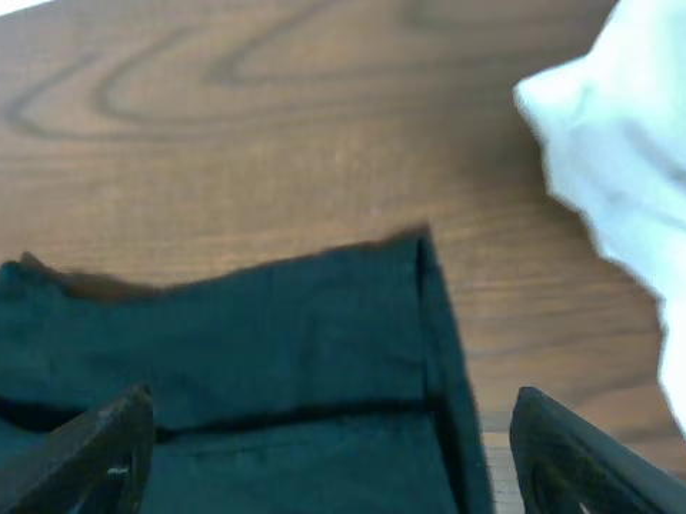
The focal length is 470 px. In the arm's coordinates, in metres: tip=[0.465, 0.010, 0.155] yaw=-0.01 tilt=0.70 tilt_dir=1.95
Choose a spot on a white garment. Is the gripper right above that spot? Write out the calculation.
White garment: pixel (658, 116)
Where the gripper would land: (426, 381)
Offset right in the picture ≈ 0.100 m
Offset up in the picture ≈ 0.105 m
Picture right, in the arm's axes = (cos(yaw), sin(yaw)) = (cos(-0.01), sin(-0.01)) = (1.000, -0.010)
Picture up, in the arm's axes = (-sin(yaw), cos(yaw)) = (0.010, 1.000)
Move = offset right * picture right + offset up * picture up = 0.100 * (1.000, -0.010) + 0.105 * (0.010, 1.000) = (0.101, 0.104) m
New position = tip + move = (0.465, 0.010) + (0.101, 0.104) = (0.566, 0.114) m
Length of the move = sqrt(0.101^2 + 0.104^2) = 0.145 m
Lined up (within 0.02 m)? 0.145 >= 0.02, so no
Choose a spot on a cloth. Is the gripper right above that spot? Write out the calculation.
Cloth: pixel (293, 356)
Where the gripper would land: (426, 381)
Offset right in the picture ≈ -0.075 m
Offset up in the picture ≈ 0.012 m
Picture right, in the arm's axes = (cos(yaw), sin(yaw)) = (cos(-0.01), sin(-0.01)) = (1.000, -0.010)
Picture up, in the arm's axes = (-sin(yaw), cos(yaw)) = (0.010, 1.000)
Move = offset right * picture right + offset up * picture up = -0.075 * (1.000, -0.010) + 0.012 * (0.010, 1.000) = (-0.075, 0.013) m
New position = tip + move = (0.465, 0.010) + (-0.075, 0.013) = (0.390, 0.023) m
Length of the move = sqrt((-0.075)^2 + 0.013^2) = 0.076 m
Lined up (within 0.02 m)? 0.076 >= 0.02, so no
